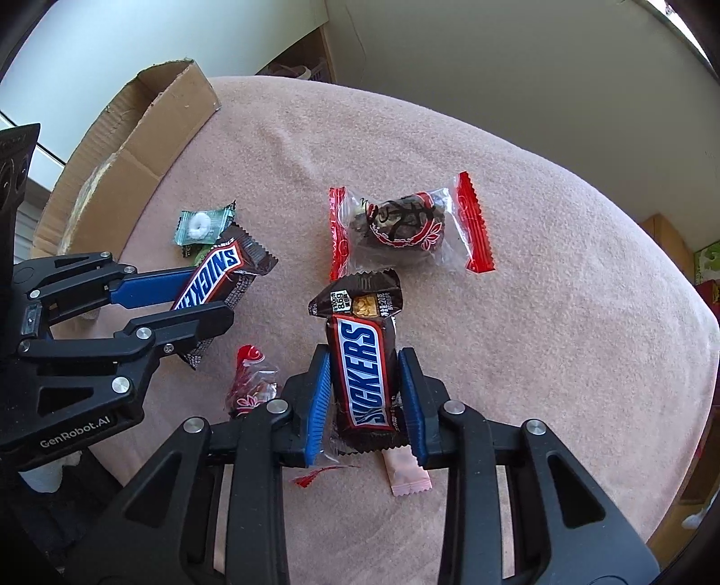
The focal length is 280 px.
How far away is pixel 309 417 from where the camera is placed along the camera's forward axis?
74 millimetres

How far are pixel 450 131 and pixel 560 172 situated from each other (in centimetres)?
9.0

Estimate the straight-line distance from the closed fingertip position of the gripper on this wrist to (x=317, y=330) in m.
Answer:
0.03

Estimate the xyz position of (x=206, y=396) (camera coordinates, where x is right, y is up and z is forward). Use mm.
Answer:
(-97, -70, 143)

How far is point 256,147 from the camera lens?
0.601 ft

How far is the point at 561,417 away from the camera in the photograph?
0.386 ft

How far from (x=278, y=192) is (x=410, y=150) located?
0.09 meters

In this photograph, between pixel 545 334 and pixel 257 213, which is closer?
pixel 545 334

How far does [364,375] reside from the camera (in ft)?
0.34

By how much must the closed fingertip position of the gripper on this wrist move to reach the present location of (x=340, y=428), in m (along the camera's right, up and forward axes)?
(-0.010, -0.023, -0.026)

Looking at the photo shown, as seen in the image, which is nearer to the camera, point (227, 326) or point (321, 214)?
point (227, 326)

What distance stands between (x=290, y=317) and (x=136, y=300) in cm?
8.9

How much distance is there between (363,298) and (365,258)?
37 millimetres

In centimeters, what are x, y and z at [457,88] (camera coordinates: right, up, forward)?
(21.1, 43.3, 47.4)

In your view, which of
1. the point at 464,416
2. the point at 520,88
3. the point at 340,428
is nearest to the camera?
the point at 464,416

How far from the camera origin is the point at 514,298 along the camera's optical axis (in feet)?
0.46

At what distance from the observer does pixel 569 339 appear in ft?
0.42

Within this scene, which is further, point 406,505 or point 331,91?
point 331,91

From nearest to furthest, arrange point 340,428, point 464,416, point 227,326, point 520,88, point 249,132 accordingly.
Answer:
point 464,416, point 340,428, point 227,326, point 249,132, point 520,88

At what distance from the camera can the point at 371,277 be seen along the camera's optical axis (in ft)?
0.37

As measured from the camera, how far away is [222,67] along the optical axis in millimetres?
332

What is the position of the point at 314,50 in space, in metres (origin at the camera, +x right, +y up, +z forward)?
(-0.124, 0.620, 0.531)

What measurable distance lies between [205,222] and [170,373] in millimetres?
106

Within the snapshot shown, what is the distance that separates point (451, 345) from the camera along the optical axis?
0.14 m

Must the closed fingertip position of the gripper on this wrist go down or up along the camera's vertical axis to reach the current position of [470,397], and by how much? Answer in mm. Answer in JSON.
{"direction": "down", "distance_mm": 23}

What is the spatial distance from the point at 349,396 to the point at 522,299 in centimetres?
10.8

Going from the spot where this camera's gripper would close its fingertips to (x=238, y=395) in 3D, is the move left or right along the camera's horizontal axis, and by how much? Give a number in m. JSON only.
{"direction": "left", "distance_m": 0.060}
